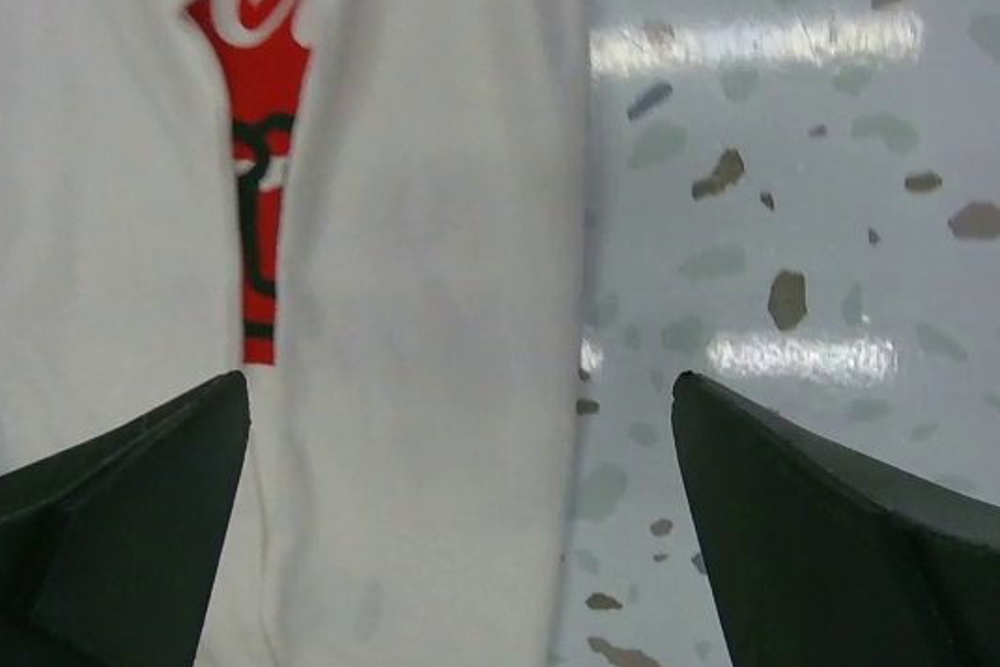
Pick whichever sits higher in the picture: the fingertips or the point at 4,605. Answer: The fingertips
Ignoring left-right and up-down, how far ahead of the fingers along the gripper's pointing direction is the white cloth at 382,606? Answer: 1.7cm
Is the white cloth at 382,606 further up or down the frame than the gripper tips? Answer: Down
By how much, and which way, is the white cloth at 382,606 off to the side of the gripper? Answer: Left 3.3cm
